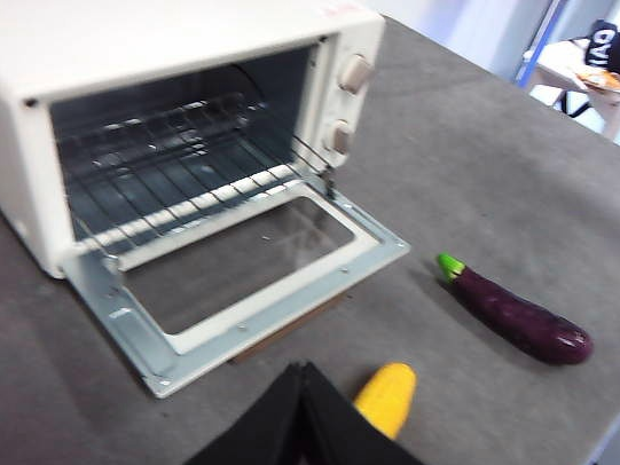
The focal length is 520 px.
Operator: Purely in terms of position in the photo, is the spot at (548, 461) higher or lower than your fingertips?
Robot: The spot at (548, 461) is lower in the photo.
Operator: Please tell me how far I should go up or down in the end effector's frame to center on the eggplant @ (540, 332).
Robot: The TCP, moving up or down in the gripper frame to center on the eggplant @ (540, 332), needs to go 0.155m down.
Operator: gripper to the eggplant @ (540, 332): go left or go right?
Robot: To reach the eggplant @ (540, 332), the hand has to go right.
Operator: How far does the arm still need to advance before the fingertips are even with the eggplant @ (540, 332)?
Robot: Ignoring sideways offset, the eggplant @ (540, 332) is ahead of the fingertips along the gripper's pointing direction by 0.343m.
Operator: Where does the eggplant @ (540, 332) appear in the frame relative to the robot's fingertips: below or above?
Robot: The eggplant @ (540, 332) appears above the robot's fingertips in the frame.
